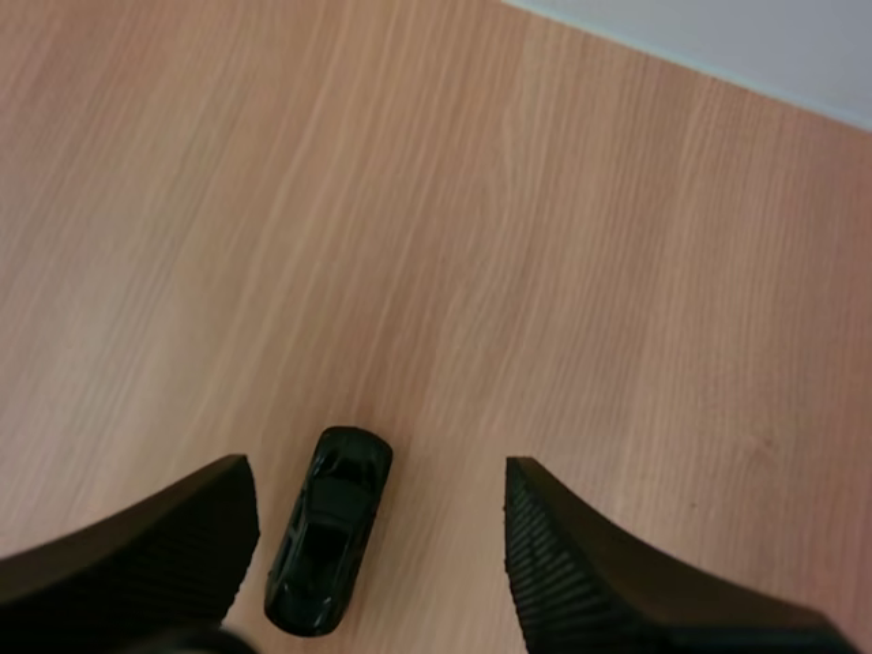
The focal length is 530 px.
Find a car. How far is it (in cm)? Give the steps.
Location: (327, 530)
Edge pixels: (289, 519), (366, 544)
Size in pixels = √((366 − 289)² + (544 − 519)²) = 81 px
Physical size ≈ 2.7 cm
Depth = focal length × physical size / size in pixels = 530 × 2.7 / 81 = 17.7 cm
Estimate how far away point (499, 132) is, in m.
0.23
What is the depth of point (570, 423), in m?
0.21
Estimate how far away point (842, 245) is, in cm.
24.2
